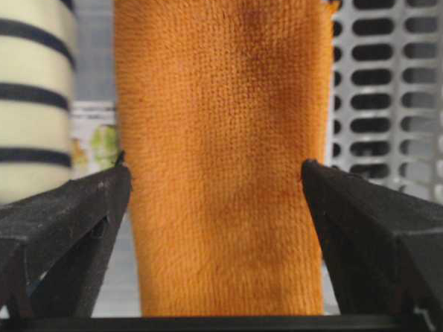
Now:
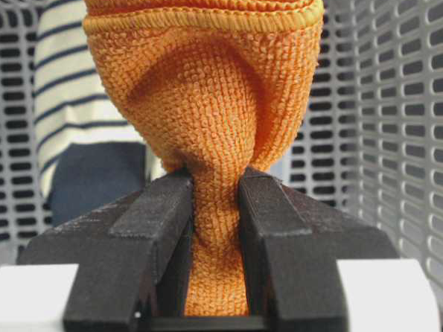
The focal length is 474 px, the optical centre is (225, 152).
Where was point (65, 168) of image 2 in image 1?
out of view
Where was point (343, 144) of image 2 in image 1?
[413, 98]
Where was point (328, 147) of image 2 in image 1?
[386, 101]
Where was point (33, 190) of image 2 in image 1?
out of view
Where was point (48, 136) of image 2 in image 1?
out of view
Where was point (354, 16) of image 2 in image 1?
out of view
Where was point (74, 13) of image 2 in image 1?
out of view
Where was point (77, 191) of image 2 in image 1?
out of view
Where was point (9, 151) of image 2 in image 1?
out of view
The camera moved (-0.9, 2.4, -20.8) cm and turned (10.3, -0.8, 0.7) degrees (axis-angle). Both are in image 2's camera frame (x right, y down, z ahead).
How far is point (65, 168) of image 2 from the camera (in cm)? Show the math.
In image 1: out of view, so can't triangulate
Estimated depth ~ 35.9 cm
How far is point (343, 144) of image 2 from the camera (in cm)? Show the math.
In image 1: (413, 98)
Lens distortion: small
With the camera's turn undone = (413, 98) rotated by (-10.3, 0.8, -0.7) degrees = (420, 181)
Parallax in x = 420 - 343 = 77 px
Pixels from centre = 420 - 225 = 195 px
Depth = (focal length * move right - pixels from centre * move ahead) / parallax = (474 * (-0.9) - 195 * (-20.8)) / 77 = (-426.6 - (-4056)) / 77 = 3629.4 / 77 = 47.1 cm
